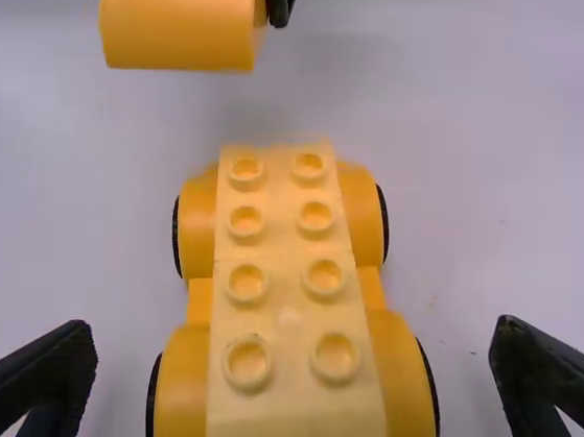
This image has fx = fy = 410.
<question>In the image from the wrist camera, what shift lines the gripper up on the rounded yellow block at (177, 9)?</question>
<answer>23 mm to the left, then 70 mm up</answer>
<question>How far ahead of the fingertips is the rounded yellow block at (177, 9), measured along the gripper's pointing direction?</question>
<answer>approximately 20 mm</answer>
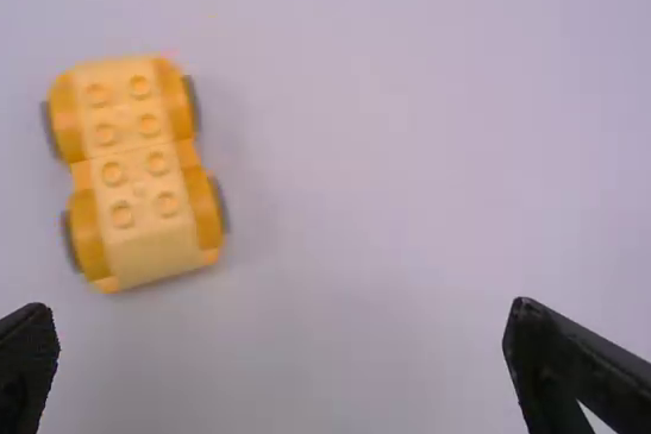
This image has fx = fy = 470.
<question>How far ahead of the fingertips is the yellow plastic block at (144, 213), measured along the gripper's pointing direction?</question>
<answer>approximately 71 mm</answer>
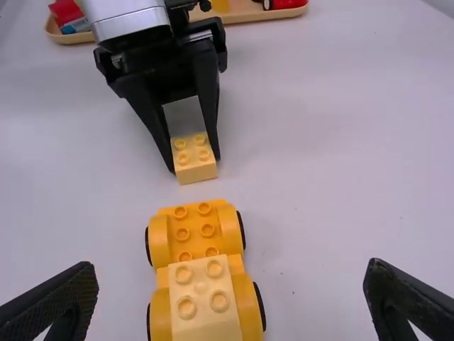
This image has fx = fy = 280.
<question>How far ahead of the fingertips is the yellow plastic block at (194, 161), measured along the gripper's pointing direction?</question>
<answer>approximately 129 mm</answer>
